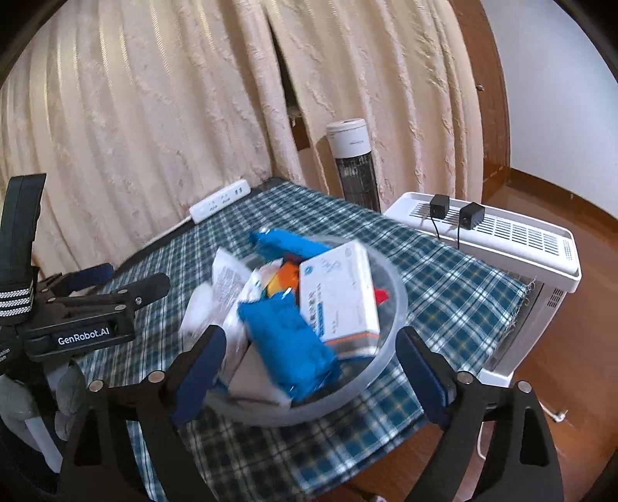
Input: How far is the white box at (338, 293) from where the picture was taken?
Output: 19.2 centimetres
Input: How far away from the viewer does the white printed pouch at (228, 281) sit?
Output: 21.7 centimetres
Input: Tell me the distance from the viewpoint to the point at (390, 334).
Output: 16.2 centimetres
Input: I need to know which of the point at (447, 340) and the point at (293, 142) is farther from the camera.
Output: The point at (293, 142)
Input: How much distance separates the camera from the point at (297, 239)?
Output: 23.4 centimetres
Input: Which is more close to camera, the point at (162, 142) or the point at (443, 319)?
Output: The point at (443, 319)
